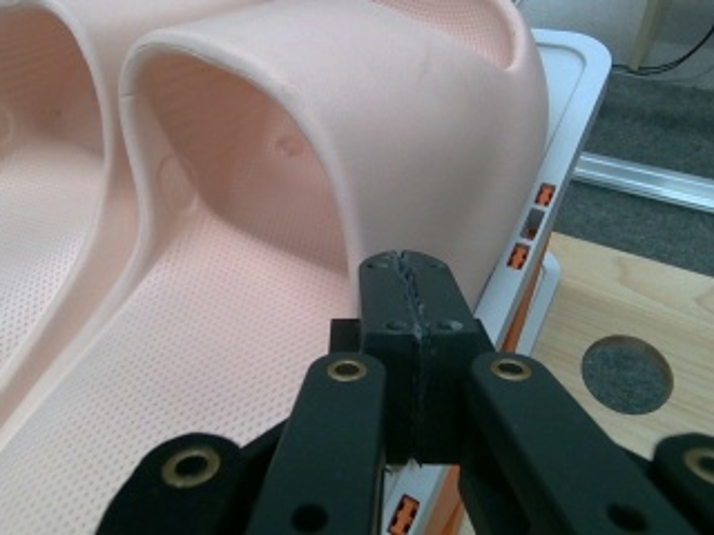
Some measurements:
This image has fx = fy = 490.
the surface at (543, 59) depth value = 20.6 centimetres
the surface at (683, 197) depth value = 107.3 centimetres
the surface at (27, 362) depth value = 17.7 centimetres
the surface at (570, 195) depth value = 114.6 centimetres
